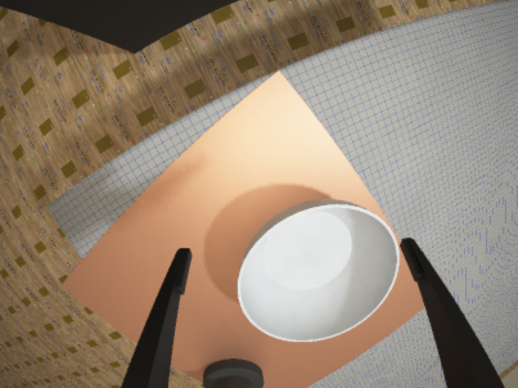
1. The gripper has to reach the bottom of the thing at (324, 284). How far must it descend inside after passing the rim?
Roughly 5.6 cm.
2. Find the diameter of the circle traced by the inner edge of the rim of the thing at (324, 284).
Roughly 15.1 cm.
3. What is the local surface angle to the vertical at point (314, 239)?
Roughly 90 deg.
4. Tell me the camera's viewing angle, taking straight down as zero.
Roughly 20 deg.
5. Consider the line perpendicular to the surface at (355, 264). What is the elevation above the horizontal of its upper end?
Roughly 42 deg.
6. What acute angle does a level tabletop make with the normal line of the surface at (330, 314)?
Roughly 23 deg.
